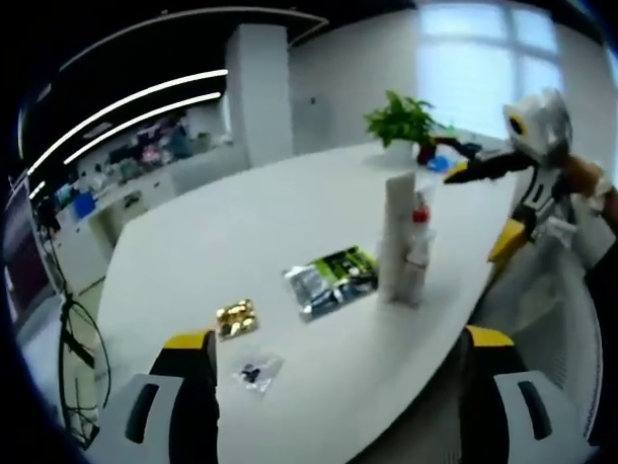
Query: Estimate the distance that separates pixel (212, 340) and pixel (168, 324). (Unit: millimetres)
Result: 299 millimetres.
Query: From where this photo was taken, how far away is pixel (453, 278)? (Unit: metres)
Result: 0.306 metres.
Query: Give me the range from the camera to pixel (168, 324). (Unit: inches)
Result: 11.5 inches.
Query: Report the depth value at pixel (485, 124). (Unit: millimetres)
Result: 1339 millimetres.
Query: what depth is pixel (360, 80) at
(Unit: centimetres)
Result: 217.6 centimetres.
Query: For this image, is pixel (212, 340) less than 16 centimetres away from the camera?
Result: Yes.
